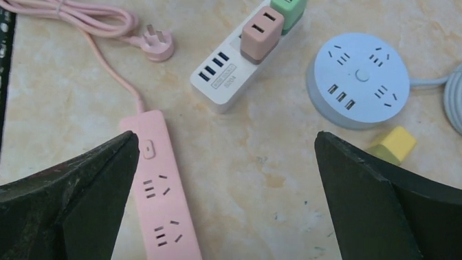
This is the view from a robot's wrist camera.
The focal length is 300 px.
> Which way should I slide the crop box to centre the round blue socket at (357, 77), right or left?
Right
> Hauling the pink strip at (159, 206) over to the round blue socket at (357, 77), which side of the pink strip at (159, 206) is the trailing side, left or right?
Left
